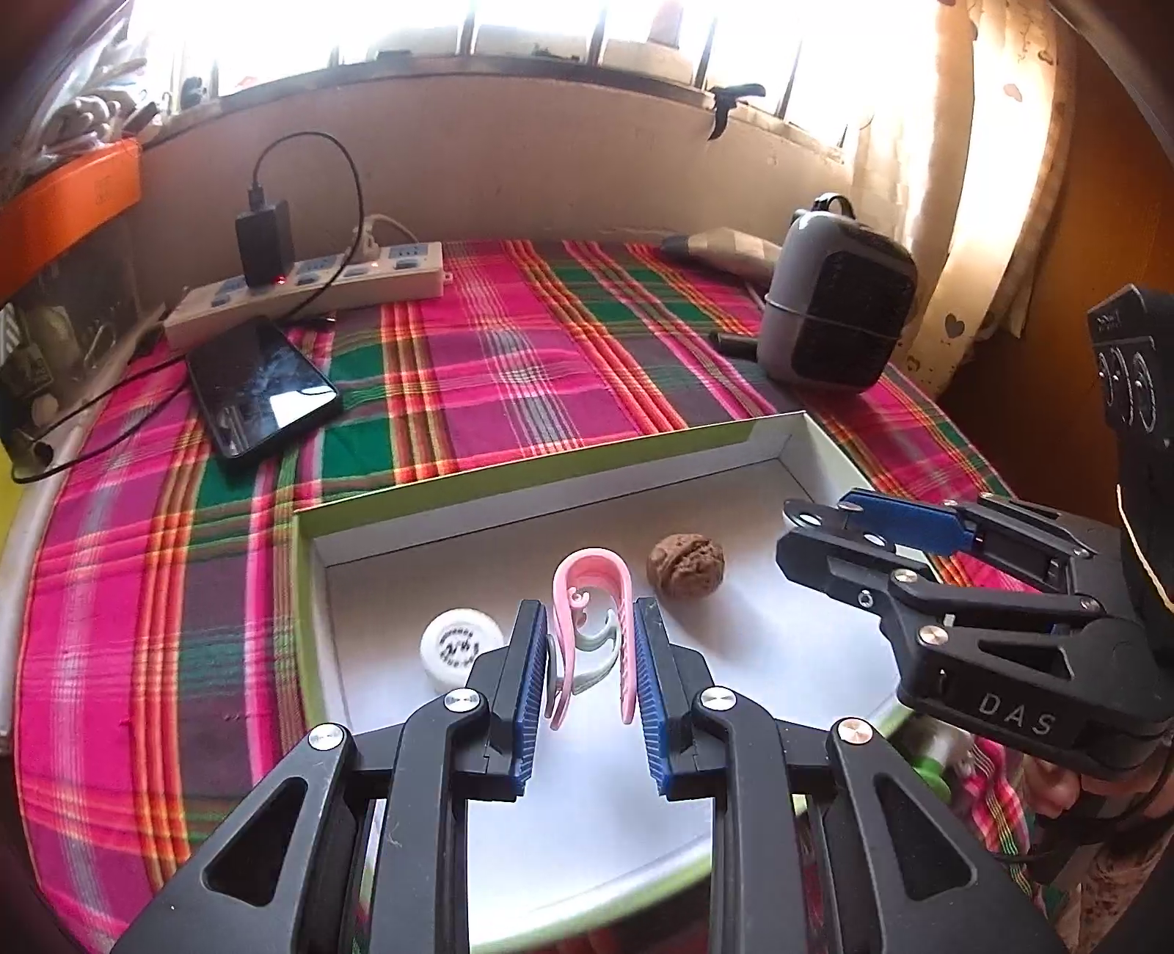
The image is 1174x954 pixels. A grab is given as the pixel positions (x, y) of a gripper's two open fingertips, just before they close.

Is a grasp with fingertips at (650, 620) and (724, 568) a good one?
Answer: Yes

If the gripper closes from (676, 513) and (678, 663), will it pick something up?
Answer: Yes

